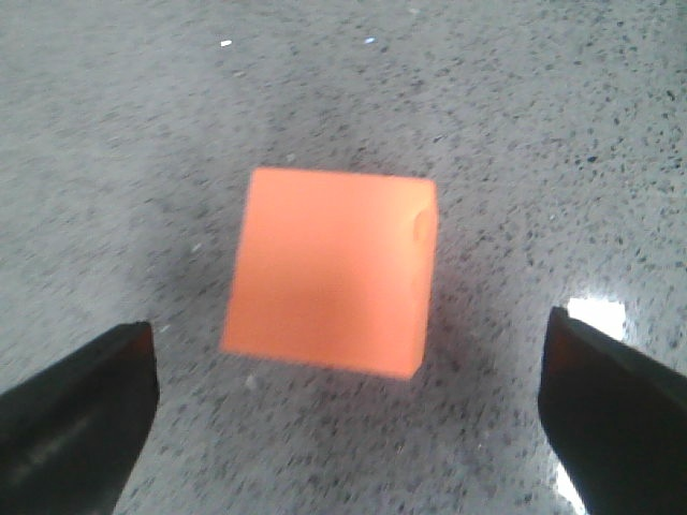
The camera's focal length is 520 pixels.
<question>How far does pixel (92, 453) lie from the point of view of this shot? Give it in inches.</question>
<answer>2.9 inches.</answer>
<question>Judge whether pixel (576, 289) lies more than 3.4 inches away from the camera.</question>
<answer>Yes.</answer>
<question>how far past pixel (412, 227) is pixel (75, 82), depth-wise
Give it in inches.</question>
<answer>4.1 inches.</answer>
